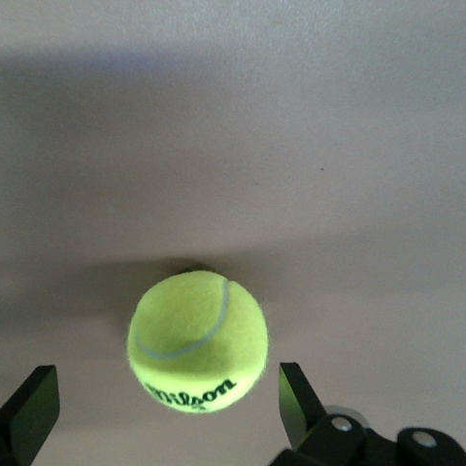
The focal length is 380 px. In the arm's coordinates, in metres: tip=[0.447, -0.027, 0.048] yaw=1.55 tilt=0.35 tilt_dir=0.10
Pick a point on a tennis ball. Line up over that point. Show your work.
Tennis ball: pixel (198, 339)
Where the gripper would land: (168, 370)
Error right in the image ≈ 0.013 m
Error up in the image ≈ 0.012 m
Image right, in the arm's axes = (cos(yaw), sin(yaw)) = (cos(1.55), sin(1.55)) = (0.021, 1.000)
Image up, in the arm's axes = (-sin(yaw), cos(yaw)) = (-1.000, 0.021)
Move = error right × image right + error up × image up = 0.013 × (0.021, 1.000) + 0.012 × (-1.000, 0.021) = (-0.012, 0.013) m
New position = tip + move = (0.447, -0.027) + (-0.012, 0.013) = (0.435, -0.014) m
Distance to move = √((-0.012)² + 0.013²) = 0.018 m
Lined up before the move (within 0.02 m)? 0.018 < 0.02, so yes
